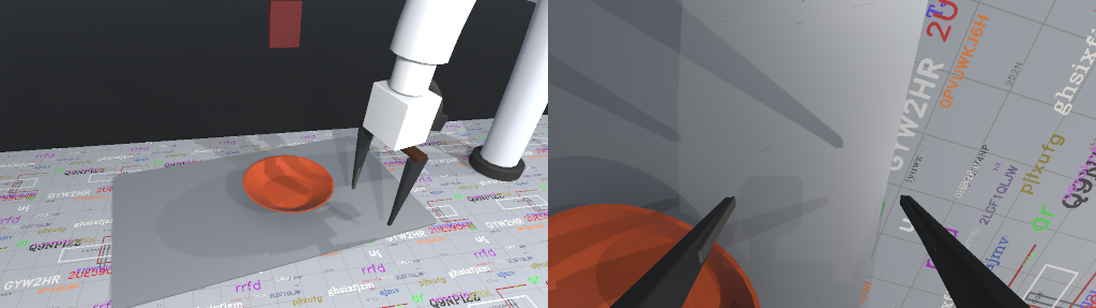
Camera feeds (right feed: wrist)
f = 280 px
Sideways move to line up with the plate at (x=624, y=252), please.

12.3 cm to the left.

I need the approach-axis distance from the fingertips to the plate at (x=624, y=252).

3.2 cm.

